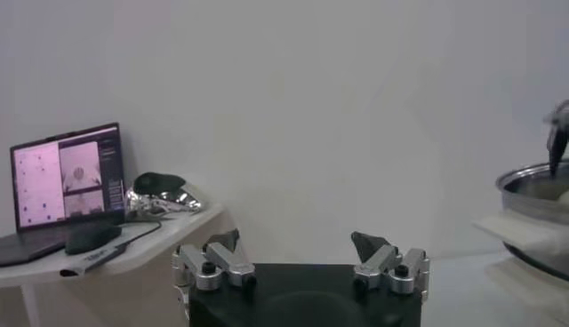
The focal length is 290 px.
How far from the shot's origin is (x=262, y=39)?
692 mm

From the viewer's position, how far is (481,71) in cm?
61.4

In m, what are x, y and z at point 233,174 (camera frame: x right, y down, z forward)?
(-0.132, 0.024, 0.735)

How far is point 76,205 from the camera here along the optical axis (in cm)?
76.7

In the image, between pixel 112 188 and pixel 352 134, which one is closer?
pixel 352 134

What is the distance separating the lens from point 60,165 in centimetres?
79.0

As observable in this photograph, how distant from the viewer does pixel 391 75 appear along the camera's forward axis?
64.8 centimetres

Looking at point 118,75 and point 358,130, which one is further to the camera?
point 118,75

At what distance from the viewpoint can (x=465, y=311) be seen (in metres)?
0.471

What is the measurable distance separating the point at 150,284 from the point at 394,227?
66.5cm

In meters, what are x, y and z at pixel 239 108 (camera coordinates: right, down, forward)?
(-0.114, -0.137, 0.718)

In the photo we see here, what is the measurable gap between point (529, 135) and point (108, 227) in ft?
2.861

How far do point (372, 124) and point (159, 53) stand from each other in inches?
22.02

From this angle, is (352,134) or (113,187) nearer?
(352,134)

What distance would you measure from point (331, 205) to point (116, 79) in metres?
0.651

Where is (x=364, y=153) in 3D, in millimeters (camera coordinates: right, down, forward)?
(182, -27, 673)

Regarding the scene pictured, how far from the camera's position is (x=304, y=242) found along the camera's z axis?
28.17 inches

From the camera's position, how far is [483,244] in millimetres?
635

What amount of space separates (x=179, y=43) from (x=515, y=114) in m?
0.786

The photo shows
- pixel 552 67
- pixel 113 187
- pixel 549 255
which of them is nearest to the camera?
pixel 549 255

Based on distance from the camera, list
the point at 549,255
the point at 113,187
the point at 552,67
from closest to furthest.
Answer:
the point at 549,255 → the point at 552,67 → the point at 113,187

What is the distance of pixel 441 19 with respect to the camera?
24.38 inches

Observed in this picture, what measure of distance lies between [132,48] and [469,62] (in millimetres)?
809
